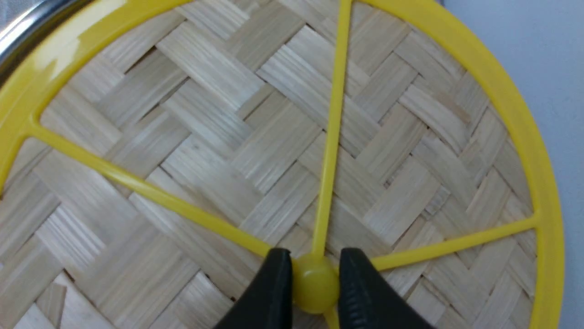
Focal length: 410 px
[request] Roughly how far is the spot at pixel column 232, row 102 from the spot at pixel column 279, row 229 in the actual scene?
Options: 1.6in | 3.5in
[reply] 1.6in
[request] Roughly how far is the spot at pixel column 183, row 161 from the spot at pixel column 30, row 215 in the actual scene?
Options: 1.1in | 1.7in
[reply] 1.7in
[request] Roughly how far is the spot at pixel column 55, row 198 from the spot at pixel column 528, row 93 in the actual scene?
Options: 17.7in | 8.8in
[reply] 8.8in
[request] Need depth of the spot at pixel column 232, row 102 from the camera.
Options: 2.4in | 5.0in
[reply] 5.0in
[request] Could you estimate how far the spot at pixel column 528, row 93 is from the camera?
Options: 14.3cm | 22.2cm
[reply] 22.2cm
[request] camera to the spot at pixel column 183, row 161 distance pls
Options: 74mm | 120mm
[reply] 120mm
